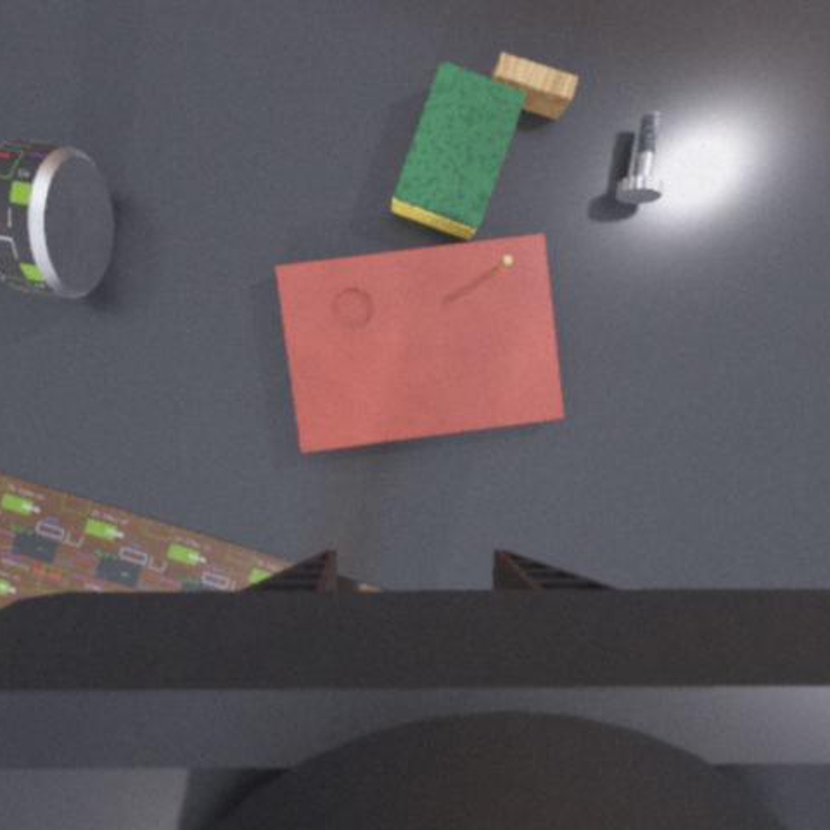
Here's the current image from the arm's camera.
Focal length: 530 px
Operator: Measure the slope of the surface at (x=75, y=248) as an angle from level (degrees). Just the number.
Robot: 90
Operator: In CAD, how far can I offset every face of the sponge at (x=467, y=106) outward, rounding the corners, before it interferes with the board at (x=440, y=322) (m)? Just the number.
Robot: 0.006
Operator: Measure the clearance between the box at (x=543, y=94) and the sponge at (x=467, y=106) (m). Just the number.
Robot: 0.005
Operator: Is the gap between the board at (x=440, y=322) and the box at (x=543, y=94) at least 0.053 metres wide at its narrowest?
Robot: yep
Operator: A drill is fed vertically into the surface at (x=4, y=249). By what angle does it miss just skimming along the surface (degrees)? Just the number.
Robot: 53
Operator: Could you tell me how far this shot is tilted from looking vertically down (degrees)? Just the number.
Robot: 7
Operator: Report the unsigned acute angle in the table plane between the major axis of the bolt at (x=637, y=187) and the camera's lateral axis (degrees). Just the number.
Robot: 82
